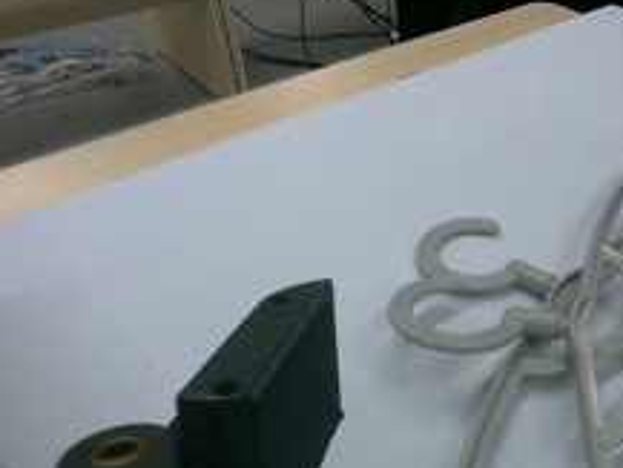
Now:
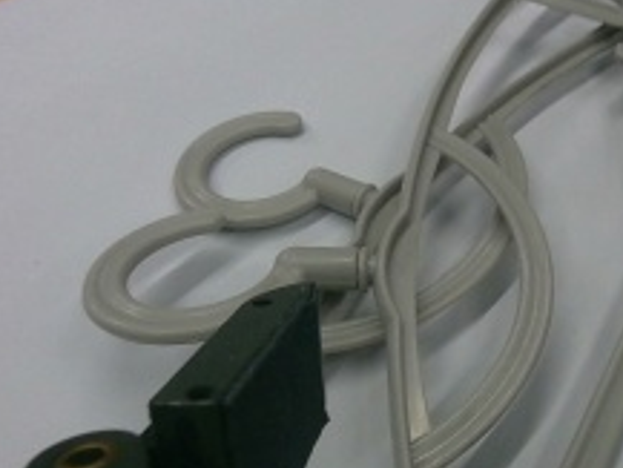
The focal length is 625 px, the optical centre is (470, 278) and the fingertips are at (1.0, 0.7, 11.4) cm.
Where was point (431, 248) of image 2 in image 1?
[593, 320]
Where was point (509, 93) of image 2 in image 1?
out of view
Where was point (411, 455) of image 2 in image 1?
[597, 437]
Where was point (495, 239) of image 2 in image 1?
out of view
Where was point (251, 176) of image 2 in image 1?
[467, 259]
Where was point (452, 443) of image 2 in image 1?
[617, 436]
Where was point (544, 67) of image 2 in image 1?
out of view
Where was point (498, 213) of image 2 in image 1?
out of view
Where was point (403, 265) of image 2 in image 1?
[584, 324]
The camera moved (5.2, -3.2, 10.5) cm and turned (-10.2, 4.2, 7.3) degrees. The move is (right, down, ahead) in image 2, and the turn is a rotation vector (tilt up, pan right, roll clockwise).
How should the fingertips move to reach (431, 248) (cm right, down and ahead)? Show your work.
Match in image 1: (593, 320)
Lens distortion: small
Corrected for the turn = (593, 320) rotated by (10.2, -4.2, -7.3) degrees = (544, 196)
Shift in x = 544 − 431 = 113 px
Pixels from centre = 544 − 470 = 74 px
Depth = (focal length × move right − pixels from centre × move ahead) / shift = (625 × 5.2 − 74 × 10.5) / 113 = (3250 − 777) / 113 = 2473 / 113 = 21.9 cm
Right of the camera = (x − centre x) × depth / focal length = (431 − 470) × 21.9 / 625 = -1.4 cm
Down from the camera = (y − centre y) × depth / focal length = (248 − 278) × 21.9 / 625 = -1.1 cm
Offset = (right, down, depth) − fingertips = (-1.4, -1.1, 21.9) − (1.0, 0.7, 11.4) = (-2.4, -1.8, 10.5) cm
Between the fingers? no
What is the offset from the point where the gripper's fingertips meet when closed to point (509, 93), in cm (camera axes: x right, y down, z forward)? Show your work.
Match in image 1: out of view, so can't triangulate
Estimated depth ≈ 25.7 cm
Right of the camera = (x − centre x) × depth / focal length = (509 − 470) × 25.7 / 625 = 1.6 cm
Down from the camera = (y − centre y) × depth / focal length = (93 − 278) × 25.7 / 625 = -7.6 cm
Offset = (right, down, depth) − fingertips = (1.6, -7.6, 25.7) − (1.0, 0.7, 11.4) = (0.6, -8.3, 14.3) cm
Between the fingers? no
